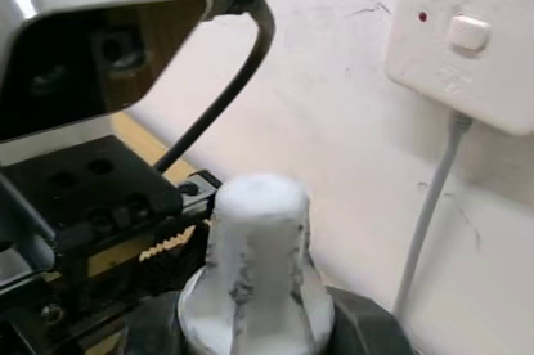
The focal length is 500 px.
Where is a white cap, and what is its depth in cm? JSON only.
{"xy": [256, 284], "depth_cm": 7.4}
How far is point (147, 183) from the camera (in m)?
0.137
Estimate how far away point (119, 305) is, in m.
0.143
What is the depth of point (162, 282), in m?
0.148
